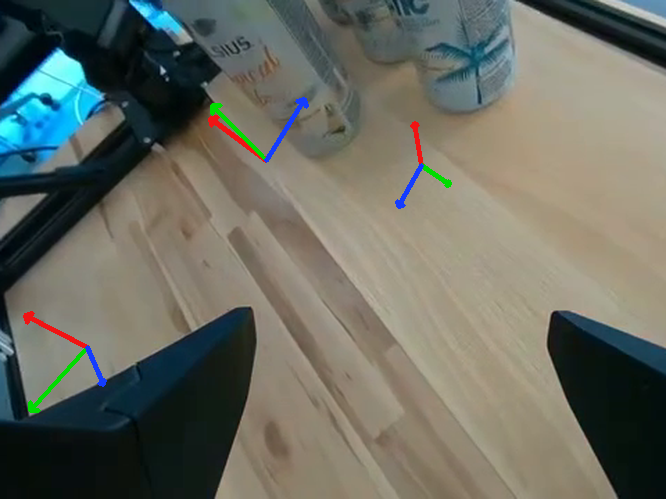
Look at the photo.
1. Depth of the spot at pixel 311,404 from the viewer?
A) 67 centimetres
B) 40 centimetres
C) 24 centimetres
B
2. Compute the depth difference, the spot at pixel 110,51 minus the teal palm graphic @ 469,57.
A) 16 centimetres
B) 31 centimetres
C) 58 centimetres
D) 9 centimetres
B
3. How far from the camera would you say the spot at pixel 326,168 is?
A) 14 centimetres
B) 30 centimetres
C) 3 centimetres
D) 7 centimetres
B
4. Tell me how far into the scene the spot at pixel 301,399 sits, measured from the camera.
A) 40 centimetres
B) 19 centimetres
A
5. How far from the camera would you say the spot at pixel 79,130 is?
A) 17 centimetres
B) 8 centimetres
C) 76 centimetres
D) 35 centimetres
C
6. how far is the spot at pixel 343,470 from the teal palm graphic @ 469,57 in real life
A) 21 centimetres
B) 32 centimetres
B
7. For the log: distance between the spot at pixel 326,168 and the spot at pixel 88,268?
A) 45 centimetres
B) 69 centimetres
A
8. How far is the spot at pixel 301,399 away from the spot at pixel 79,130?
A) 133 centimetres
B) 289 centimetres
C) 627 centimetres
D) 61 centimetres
D
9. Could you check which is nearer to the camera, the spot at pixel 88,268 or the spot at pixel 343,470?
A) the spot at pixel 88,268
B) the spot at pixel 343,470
B
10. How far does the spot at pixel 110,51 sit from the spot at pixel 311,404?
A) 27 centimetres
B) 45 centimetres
B
